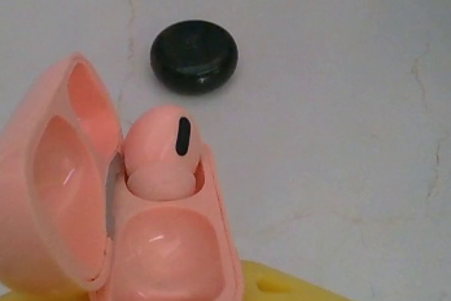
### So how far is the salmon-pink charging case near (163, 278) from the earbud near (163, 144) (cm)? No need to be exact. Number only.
3

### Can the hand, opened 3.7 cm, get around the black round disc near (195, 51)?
Nope

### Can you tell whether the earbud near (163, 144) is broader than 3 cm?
Nope

